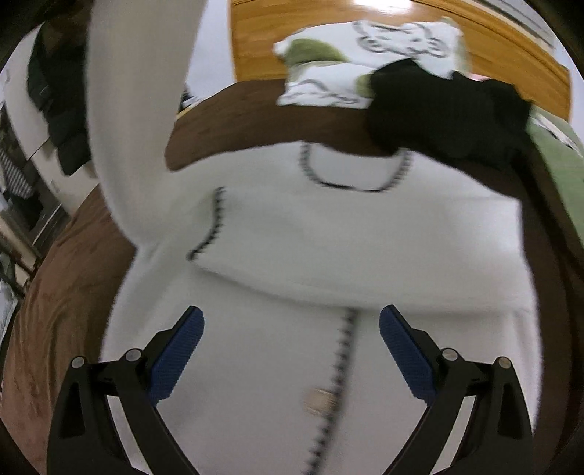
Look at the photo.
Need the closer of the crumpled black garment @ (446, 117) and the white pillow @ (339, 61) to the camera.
The crumpled black garment.
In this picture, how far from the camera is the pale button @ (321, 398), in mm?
About 139 millimeters.
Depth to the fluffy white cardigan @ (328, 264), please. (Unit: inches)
About 8.5 inches.
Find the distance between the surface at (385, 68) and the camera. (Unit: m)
About 0.456 meters.
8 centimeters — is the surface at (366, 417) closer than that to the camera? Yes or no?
No.
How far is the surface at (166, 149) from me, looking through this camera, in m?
About 0.417 meters.
